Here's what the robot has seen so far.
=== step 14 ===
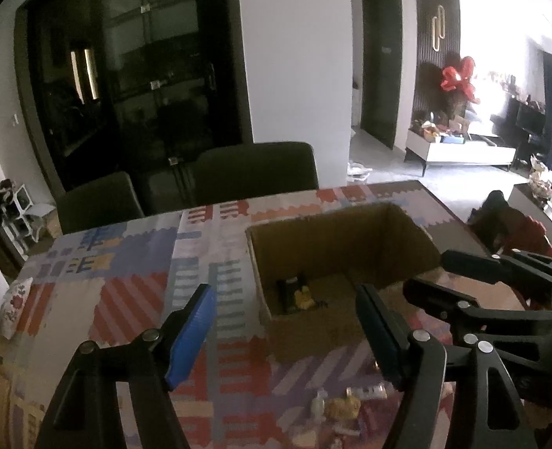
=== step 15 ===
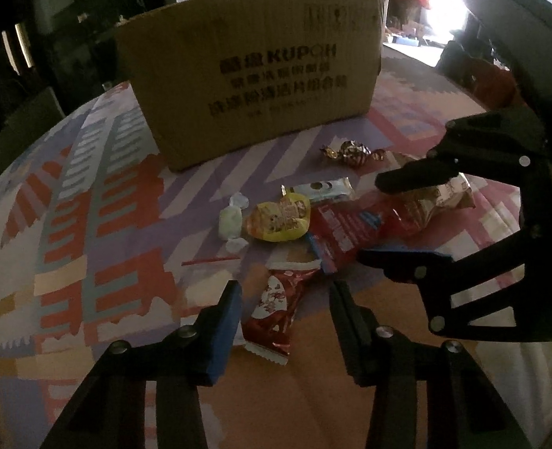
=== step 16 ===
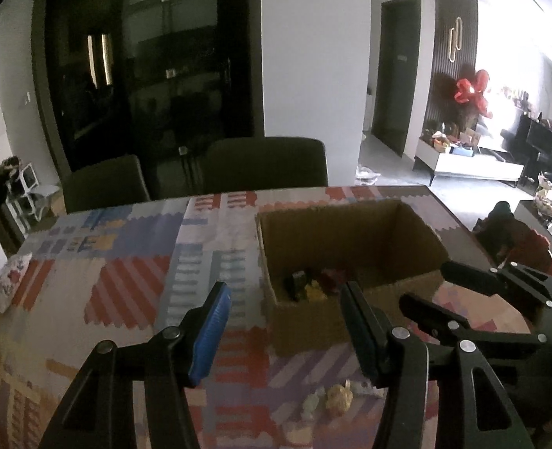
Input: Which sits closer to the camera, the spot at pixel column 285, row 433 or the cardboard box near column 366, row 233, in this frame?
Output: spot at pixel column 285, row 433
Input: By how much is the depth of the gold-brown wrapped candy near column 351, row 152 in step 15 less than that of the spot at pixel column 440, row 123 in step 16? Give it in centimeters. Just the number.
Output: 178
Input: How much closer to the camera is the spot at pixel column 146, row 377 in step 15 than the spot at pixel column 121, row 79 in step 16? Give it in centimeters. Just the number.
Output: 98
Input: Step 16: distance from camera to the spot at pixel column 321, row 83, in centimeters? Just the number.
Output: 114
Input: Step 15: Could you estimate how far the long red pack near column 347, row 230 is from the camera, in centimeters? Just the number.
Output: 15
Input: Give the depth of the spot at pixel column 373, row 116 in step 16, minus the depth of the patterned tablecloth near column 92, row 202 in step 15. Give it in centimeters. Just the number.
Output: 295
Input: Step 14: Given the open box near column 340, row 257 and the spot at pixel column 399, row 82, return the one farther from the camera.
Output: spot at pixel column 399, row 82
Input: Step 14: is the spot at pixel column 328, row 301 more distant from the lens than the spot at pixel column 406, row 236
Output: yes
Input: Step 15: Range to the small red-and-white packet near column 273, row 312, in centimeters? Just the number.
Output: 13
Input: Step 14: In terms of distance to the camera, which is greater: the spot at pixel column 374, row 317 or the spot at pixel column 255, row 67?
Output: spot at pixel column 255, row 67
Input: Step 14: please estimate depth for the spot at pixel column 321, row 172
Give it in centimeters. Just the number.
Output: 152
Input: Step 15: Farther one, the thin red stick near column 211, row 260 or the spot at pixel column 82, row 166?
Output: spot at pixel column 82, row 166
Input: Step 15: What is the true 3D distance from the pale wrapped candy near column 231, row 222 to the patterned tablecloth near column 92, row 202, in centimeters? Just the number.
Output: 18
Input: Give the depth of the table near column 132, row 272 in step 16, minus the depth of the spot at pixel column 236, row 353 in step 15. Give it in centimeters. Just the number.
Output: 31
